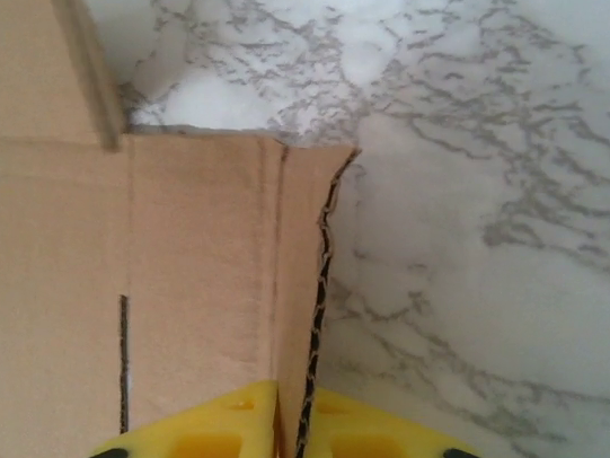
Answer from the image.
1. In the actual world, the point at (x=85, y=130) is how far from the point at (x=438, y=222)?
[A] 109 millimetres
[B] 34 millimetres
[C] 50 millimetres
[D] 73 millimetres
A
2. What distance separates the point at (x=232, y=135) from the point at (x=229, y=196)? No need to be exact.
15 millimetres
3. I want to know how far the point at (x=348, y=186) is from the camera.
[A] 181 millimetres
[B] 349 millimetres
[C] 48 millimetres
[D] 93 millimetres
D
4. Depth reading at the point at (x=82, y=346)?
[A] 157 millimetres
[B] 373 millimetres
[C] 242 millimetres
A
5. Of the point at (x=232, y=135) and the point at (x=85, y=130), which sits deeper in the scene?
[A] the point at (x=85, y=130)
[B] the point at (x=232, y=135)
A
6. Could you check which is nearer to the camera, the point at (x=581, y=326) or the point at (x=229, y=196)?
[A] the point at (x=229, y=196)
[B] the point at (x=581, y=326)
B
